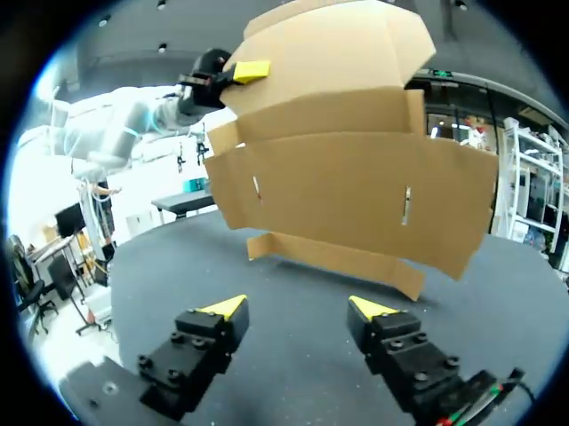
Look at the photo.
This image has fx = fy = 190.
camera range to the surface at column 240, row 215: 28cm
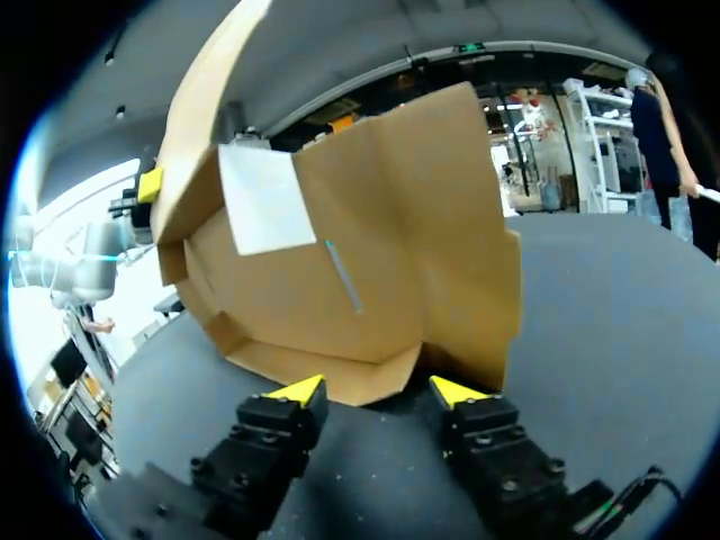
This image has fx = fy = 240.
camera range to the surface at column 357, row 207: 10cm
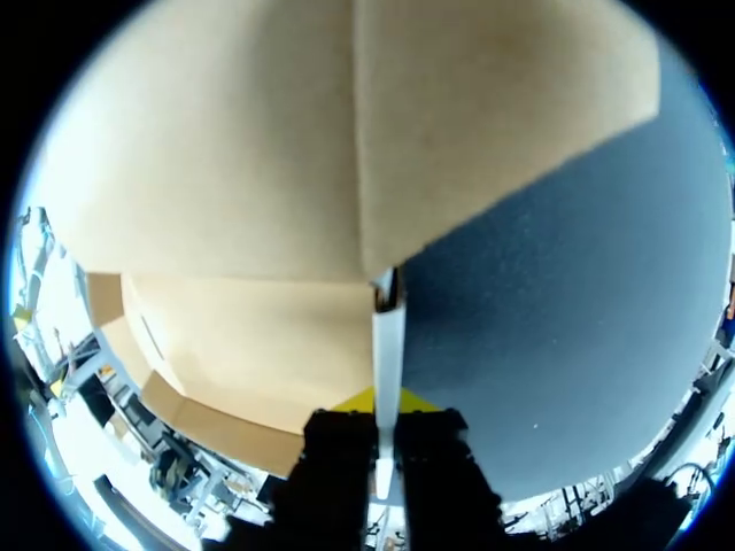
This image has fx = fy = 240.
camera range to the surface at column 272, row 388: 13cm
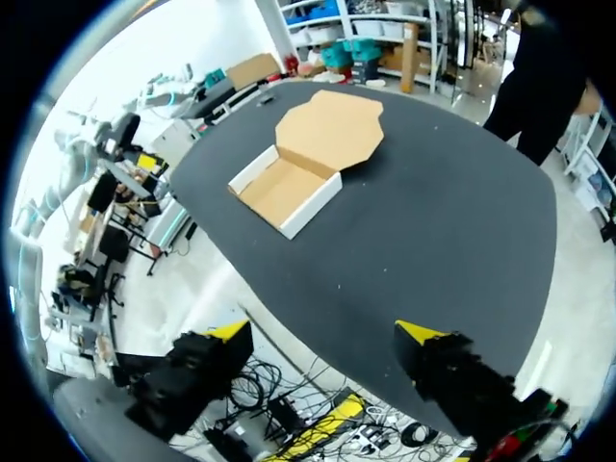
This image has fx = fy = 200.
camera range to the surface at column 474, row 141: 36cm
